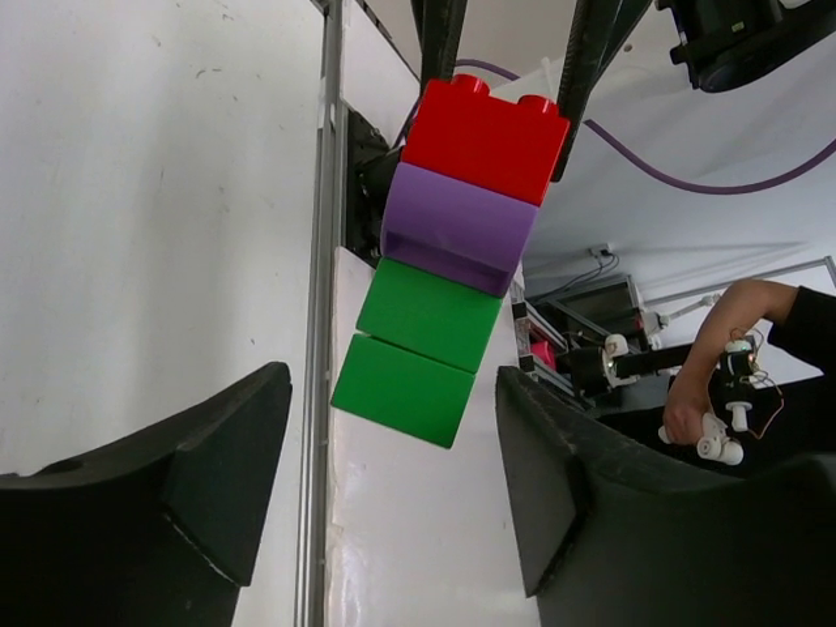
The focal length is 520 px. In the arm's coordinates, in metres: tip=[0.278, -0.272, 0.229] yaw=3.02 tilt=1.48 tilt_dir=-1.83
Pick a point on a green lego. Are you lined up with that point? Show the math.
Green lego: at (434, 316)
Spot straight below the gripper: (31, 470)
Offset right in the picture ≈ -0.019 m (measured in the arm's xy plane; from this camera angle, the point appears right of the landing spot)
Offset up in the picture ≈ 0.002 m
Picture right, in the arm's axes = (cos(yaw), sin(yaw)) = (cos(3.02), sin(3.02)) = (-0.993, 0.121)
Picture up, in the arm's axes = (-sin(yaw), cos(yaw)) = (-0.121, -0.993)
Move = offset right × picture right + offset up × picture up = -0.019 × (-0.993, 0.121) + 0.002 × (-0.121, -0.993) = (0.019, -0.004) m
New position = tip + move = (0.278, -0.272) + (0.019, -0.004) = (0.297, -0.276) m
Length of the move = √(0.019² + (-0.004)²) = 0.019 m
Lined up (within 0.02 m)? 0.019 < 0.02, so yes
